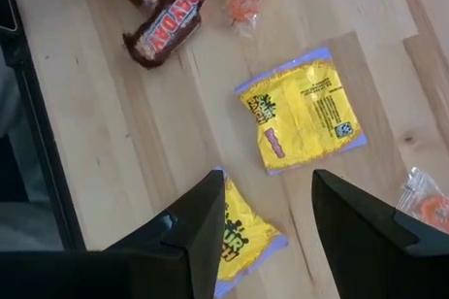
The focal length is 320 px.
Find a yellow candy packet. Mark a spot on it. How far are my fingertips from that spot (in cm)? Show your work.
Where the fingertips would meet: at (277, 187), depth ~ 10.9 cm
Yellow candy packet: at (294, 97), depth ~ 24.2 cm
Forward = object depth - fingertip depth = 24.2 - 10.9 = 13.3 cm
Right of the fingertips ~ 2.6 cm
Down from the fingertips ~ -4.6 cm
Total distance = sqrt(forward**2 + right**2 + down**2) = sqrt(13.3**2 + 2.6**2 + (-4.6)**2) = 14.3 cm
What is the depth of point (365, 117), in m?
0.24
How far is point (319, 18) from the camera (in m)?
0.25
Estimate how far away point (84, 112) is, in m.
0.28
